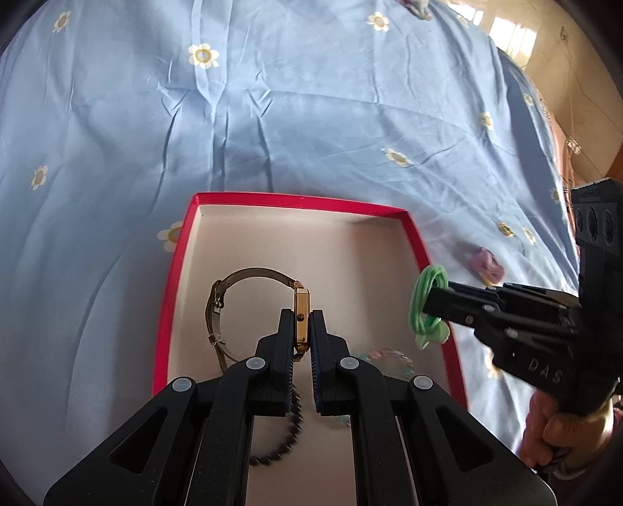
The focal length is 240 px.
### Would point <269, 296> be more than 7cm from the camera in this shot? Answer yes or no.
Yes.

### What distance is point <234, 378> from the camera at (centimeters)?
7.1

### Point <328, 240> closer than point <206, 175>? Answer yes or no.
Yes.

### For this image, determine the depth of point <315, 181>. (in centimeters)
25.0

